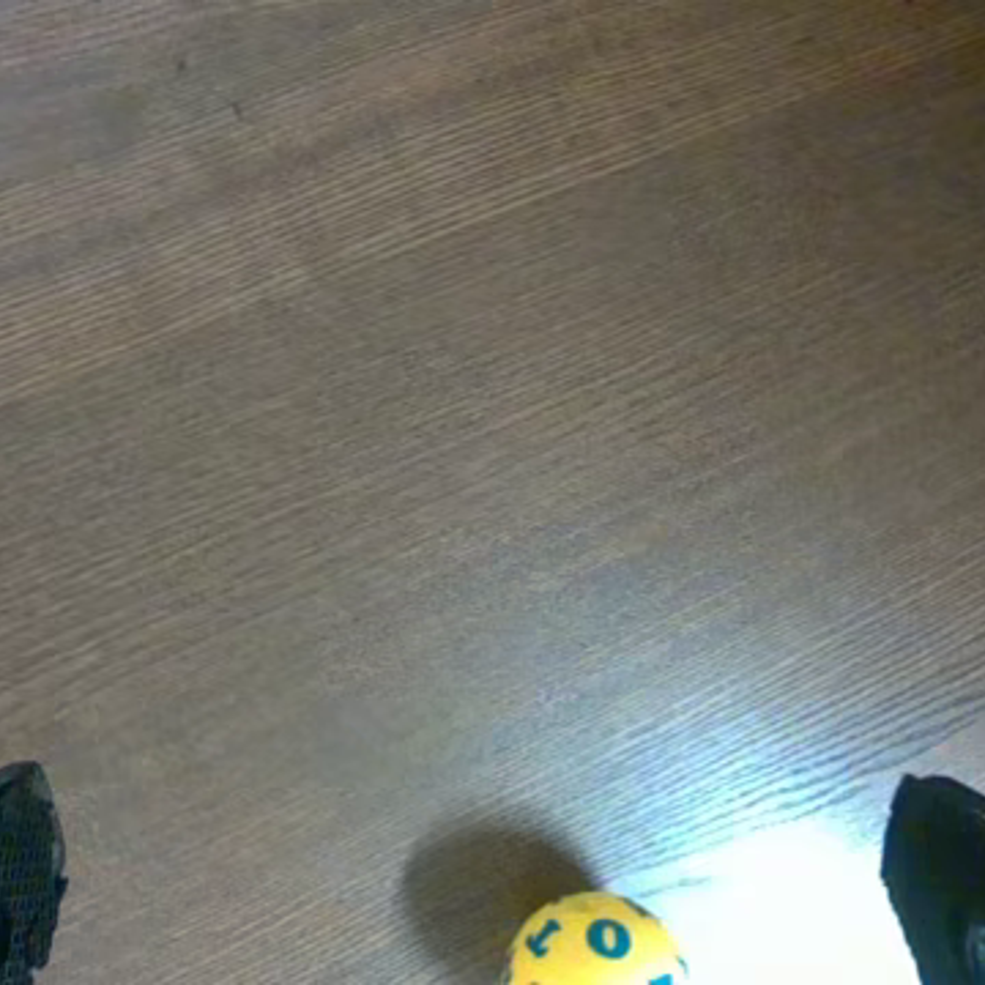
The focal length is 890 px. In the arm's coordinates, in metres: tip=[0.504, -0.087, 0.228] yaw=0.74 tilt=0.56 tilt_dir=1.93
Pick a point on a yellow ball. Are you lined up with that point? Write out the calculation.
Yellow ball: pixel (592, 942)
Going straight down, the gripper lands at: (338, 638)
Offset right in the image ≈ 0.080 m
Offset up in the image ≈ -0.093 m
Image right, in the arm's axes = (cos(yaw), sin(yaw)) = (cos(0.74), sin(0.74)) = (0.738, 0.674)
Image up, in the arm's axes = (-sin(yaw), cos(yaw)) = (-0.674, 0.738)
Move = offset right * image right + offset up * image up = 0.080 * (0.738, 0.674) + (-0.093) * (-0.674, 0.738) = (0.122, -0.015) m
Target = tip + move = (0.504, -0.087) + (0.122, -0.015) = (0.626, -0.102) m
Distance to move = sqrt(0.122^2 + (-0.015)^2) = 0.123 m
Lined up (within 0.02 m)? 0.123 >= 0.02, so no
